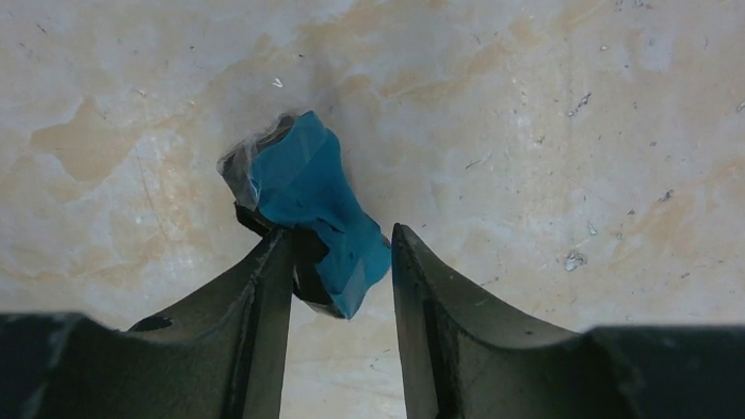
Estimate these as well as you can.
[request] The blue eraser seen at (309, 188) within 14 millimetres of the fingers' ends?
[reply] no
